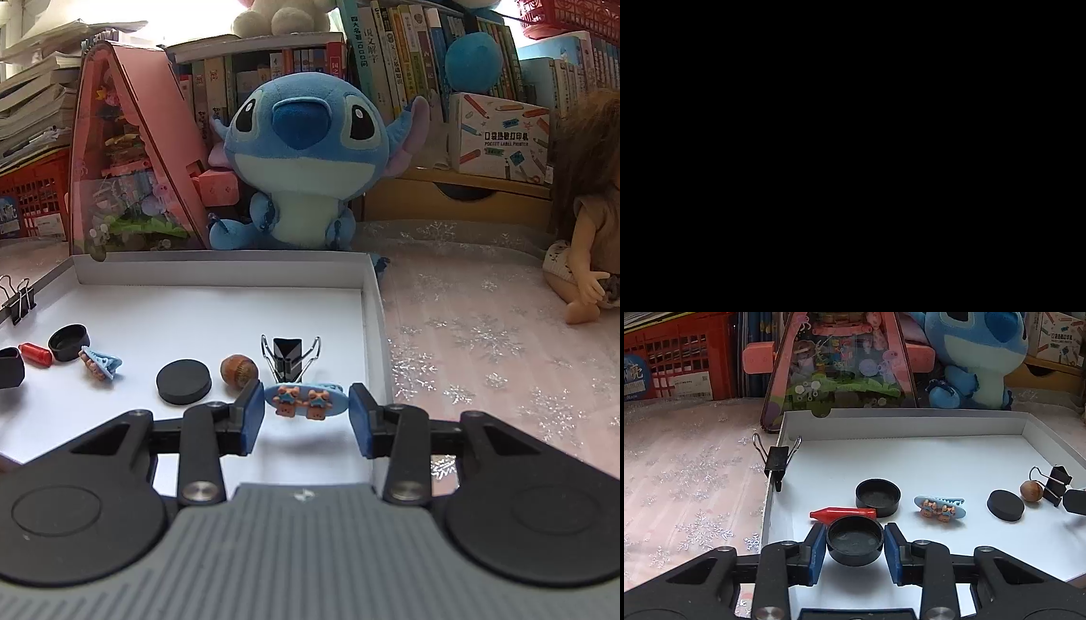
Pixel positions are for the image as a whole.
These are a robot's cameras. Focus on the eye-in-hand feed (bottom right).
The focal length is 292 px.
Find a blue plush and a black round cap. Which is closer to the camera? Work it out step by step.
Blue plush: pixel (975, 339), depth ≈ 29.1 cm
Black round cap: pixel (854, 540), depth ≈ 16.4 cm
Compare the depths: 16.4 < 29.1
Closer: black round cap
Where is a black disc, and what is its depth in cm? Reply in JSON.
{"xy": [1005, 505], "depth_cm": 21.7}
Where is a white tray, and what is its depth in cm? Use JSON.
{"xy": [898, 424], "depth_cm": 30.8}
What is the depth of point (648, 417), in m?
0.33
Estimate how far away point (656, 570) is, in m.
0.15
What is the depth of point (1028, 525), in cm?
20.7
